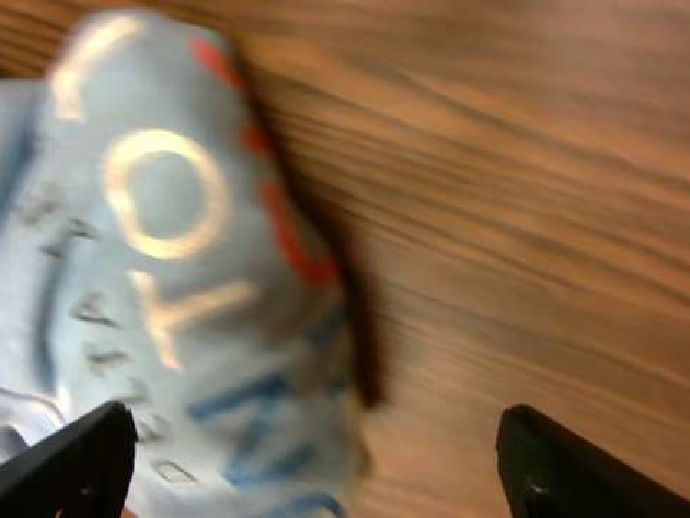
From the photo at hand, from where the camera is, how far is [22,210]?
0.135 m

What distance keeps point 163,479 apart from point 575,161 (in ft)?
0.554

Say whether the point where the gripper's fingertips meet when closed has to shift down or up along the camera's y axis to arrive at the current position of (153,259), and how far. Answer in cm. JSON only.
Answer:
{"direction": "up", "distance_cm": 3.4}

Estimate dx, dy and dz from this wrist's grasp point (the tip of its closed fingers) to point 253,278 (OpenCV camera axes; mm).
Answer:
(-22, -29, 47)

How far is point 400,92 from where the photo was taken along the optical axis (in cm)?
15.3

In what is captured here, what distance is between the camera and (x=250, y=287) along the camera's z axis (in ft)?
0.463

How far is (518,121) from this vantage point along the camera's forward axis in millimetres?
148

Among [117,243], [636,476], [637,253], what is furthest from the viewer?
[637,253]

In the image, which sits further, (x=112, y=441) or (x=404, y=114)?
(x=404, y=114)

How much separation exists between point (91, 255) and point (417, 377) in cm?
13.0

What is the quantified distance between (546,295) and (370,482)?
122mm

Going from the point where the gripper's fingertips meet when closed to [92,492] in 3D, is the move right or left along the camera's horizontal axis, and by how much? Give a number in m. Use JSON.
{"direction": "left", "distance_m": 0.037}

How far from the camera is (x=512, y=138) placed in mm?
151

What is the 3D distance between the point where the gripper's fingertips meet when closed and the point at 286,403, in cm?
5.5

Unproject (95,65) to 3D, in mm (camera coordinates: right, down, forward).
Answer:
(-74, -58, 134)

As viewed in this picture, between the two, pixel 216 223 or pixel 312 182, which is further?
pixel 312 182

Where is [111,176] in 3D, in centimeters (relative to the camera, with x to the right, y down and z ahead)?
(-6.8, -2.4, 13.1)

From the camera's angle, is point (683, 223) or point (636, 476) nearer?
point (636, 476)

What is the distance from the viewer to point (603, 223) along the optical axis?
0.505ft

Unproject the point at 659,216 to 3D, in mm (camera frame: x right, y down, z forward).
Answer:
(97, -13, 149)

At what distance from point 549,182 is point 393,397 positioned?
0.106m

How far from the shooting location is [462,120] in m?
0.152

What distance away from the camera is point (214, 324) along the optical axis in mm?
138

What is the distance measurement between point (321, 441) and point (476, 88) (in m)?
0.124

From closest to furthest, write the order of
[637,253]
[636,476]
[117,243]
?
1. [636,476]
2. [117,243]
3. [637,253]

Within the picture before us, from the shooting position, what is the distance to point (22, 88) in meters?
0.151

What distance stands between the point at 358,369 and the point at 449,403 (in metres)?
0.039
